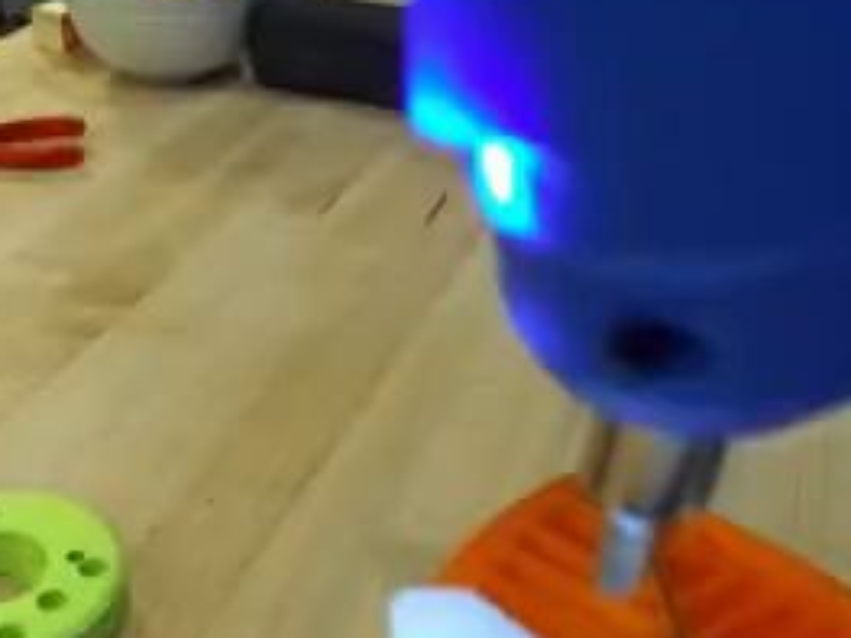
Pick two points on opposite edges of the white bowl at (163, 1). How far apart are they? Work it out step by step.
Real size ≈ 12.9 cm
Opposite edges: (67, 16), (249, 9)
Size in the image = √((249 − 67)² + (16 − 9)²) = 182 px
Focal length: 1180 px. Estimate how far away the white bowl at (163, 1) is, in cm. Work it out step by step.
Distance = focal length × real size ÷ size in the image = 1180 × 12.9 ÷ 182 = 83.6 cm
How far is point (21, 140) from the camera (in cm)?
74.9
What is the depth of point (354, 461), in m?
0.482
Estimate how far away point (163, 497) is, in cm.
46.1
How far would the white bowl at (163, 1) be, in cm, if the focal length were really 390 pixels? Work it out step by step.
Distance = focal length × real size ÷ size in the image = 390 × 12.9 ÷ 182 = 27.6 cm
